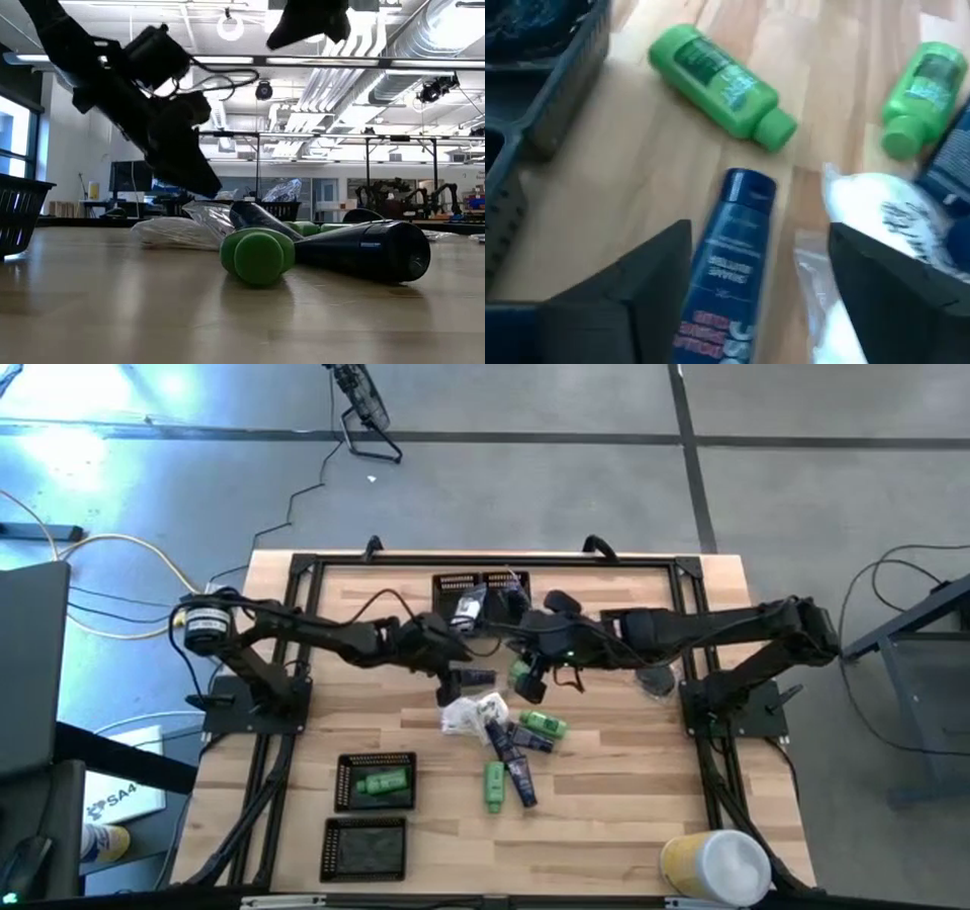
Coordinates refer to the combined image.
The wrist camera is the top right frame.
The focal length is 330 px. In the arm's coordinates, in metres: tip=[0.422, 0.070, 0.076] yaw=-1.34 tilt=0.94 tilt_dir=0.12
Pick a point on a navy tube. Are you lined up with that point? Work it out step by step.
Navy tube: pixel (729, 265)
Going straight down, the gripper lands at: (739, 280)
Gap right in the picture: about -0.005 m
Gap up in the picture: about 0.006 m
Picture right, in the arm's axes = (cos(yaw), sin(yaw)) = (cos(-1.34), sin(-1.34)) = (0.229, -0.973)
Picture up, in the arm's axes = (-sin(yaw), cos(yaw)) = (0.973, 0.229)
Move = gap right * picture right + gap up * picture up = -0.005 * (0.229, -0.973) + 0.006 * (0.973, 0.229) = (0.005, 0.006) m
Target = tip + move = (0.422, 0.070) + (0.005, 0.006) = (0.427, 0.076) m
Distance to move = sqrt(0.005^2 + 0.006^2) = 0.008 m
Lined up (within 0.02 m)? 0.008 < 0.02, so yes
